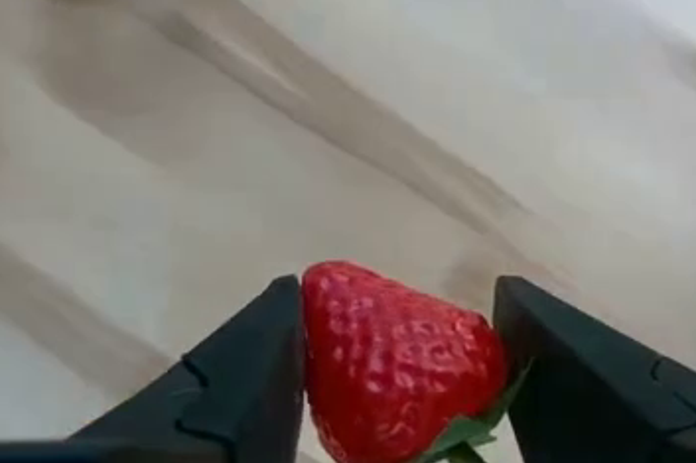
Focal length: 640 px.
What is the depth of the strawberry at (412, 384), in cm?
9.1
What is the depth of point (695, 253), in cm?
20.2
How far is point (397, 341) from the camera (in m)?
0.088
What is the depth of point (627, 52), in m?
0.205
